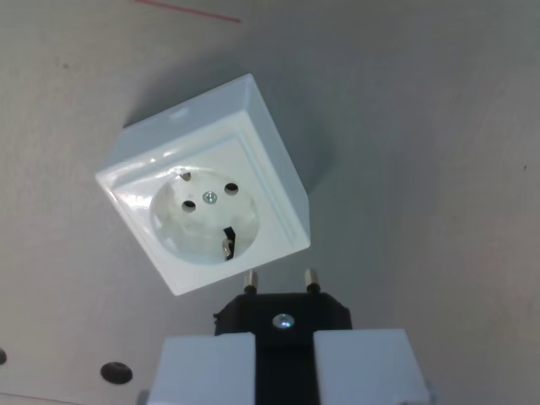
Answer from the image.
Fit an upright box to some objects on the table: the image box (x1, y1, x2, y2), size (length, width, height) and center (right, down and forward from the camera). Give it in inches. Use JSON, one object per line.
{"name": "white power socket", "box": [96, 74, 310, 294], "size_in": [2.4, 2.4, 2.0], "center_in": [-0.9, -0.4, 8.2]}

